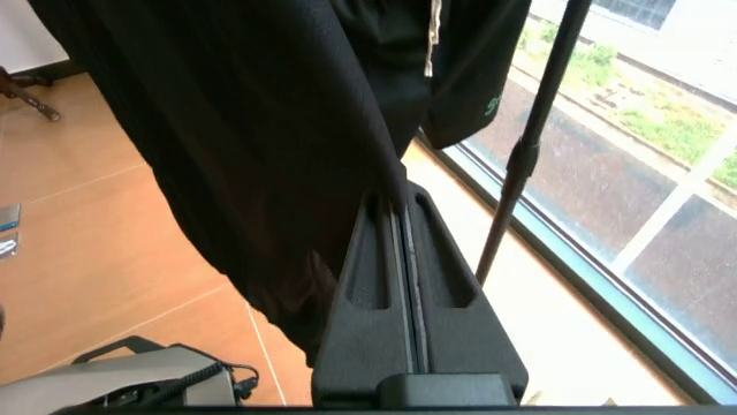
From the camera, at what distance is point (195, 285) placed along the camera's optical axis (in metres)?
1.201

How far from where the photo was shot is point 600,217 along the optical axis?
119.1cm

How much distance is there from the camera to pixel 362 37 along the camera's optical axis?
49.4 cm

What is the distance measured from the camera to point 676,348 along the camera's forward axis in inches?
39.83

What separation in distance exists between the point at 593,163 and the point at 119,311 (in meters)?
1.549

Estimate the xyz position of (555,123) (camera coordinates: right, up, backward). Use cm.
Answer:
(61.1, 27.3, -118.4)

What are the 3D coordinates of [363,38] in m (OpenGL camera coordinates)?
(-0.003, 0.229, -0.497)

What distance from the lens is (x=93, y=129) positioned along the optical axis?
177.0 cm

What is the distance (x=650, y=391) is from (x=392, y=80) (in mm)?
1066

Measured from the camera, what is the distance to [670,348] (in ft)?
3.310

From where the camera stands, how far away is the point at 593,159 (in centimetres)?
113.2

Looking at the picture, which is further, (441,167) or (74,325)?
(441,167)

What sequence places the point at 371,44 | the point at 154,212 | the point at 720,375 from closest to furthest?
the point at 371,44 → the point at 720,375 → the point at 154,212

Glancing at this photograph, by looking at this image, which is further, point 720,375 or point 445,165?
point 445,165

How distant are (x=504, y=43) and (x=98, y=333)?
4.315ft

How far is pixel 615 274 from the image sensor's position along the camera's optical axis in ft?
3.802

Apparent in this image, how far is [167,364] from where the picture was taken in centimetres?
82.9

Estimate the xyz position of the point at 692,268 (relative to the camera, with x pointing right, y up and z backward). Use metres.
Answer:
(0.911, -0.164, -1.017)

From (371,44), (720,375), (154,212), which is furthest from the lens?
(154,212)

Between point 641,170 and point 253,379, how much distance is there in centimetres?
115.4

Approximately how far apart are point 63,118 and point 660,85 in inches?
95.56

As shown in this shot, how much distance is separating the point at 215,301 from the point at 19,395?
0.477 m

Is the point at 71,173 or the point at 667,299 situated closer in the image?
the point at 667,299
